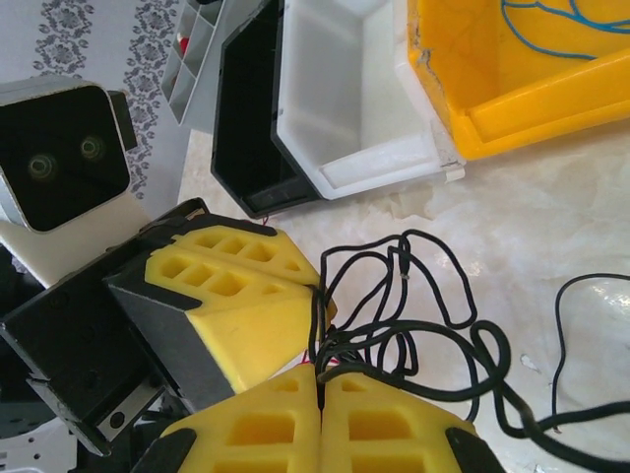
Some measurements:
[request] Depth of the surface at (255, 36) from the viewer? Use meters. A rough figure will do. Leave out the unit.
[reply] 0.37
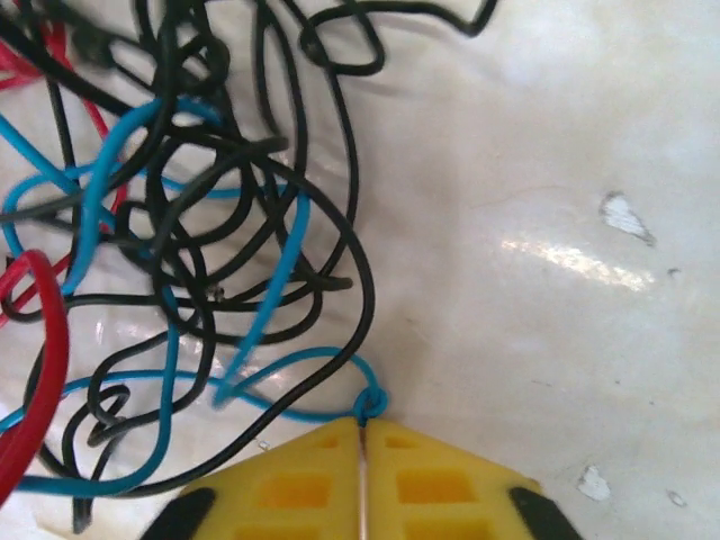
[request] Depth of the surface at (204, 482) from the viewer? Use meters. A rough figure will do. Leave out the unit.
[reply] 0.07
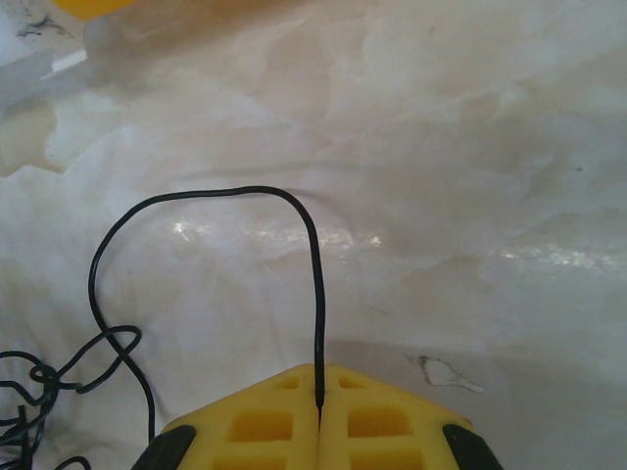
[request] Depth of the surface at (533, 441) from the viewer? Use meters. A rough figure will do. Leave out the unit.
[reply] 0.09
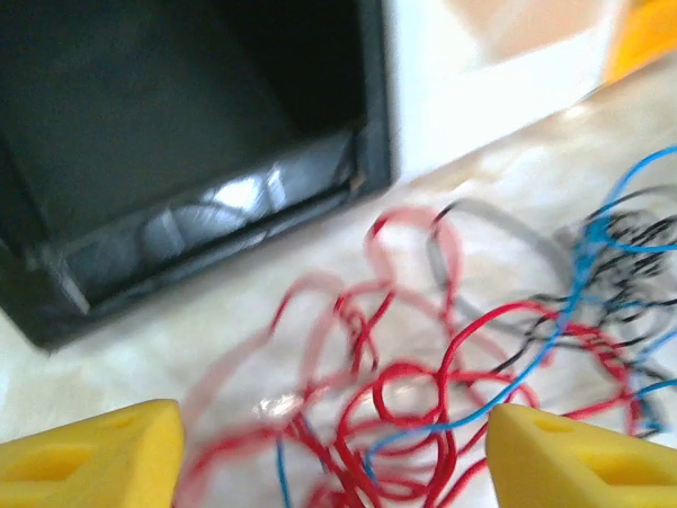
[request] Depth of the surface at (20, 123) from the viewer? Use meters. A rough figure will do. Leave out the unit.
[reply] 0.16
